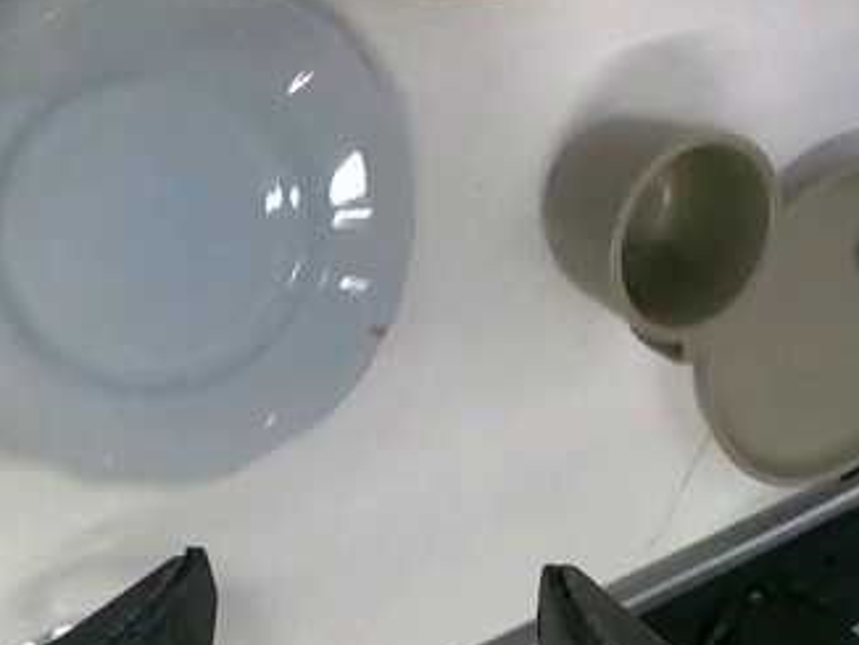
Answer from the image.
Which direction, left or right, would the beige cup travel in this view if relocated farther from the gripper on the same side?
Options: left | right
right
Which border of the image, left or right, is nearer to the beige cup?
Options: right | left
right
